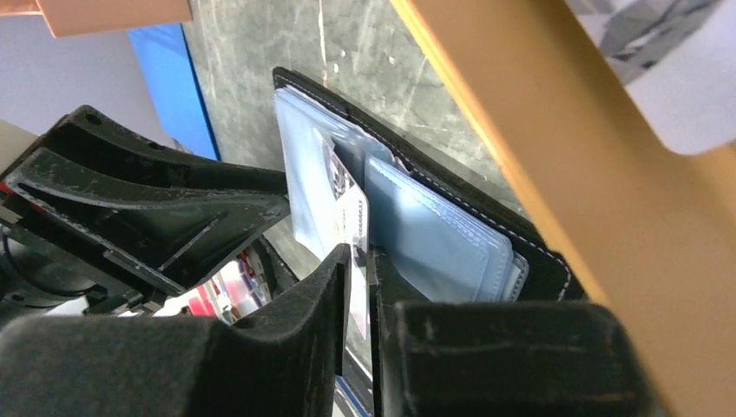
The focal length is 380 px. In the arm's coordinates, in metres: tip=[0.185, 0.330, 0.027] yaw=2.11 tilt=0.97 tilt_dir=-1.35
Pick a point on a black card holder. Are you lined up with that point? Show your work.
Black card holder: pixel (550, 284)
Where the gripper would land, going straight down: (361, 253)
Error right in the picture ≈ 0.066 m
Error up in the picture ≈ 0.030 m (measured parallel to the ground, though from here the point appears below the landing spot)
Picture right, in the arm's axes = (cos(yaw), sin(yaw)) = (cos(2.11), sin(2.11)) = (-0.513, 0.858)
Picture up, in the arm's axes = (-sin(yaw), cos(yaw)) = (-0.858, -0.513)
Move = error right × picture right + error up × picture up = 0.066 × (-0.513, 0.858) + 0.030 × (-0.858, -0.513) = (-0.060, 0.041) m
New position = tip + move = (0.185, 0.330) + (-0.060, 0.041) = (0.125, 0.371) m
Distance to move = √((-0.060)² + 0.041²) = 0.073 m
Lined up (within 0.02 m)? 0.073 ≥ 0.02, so no
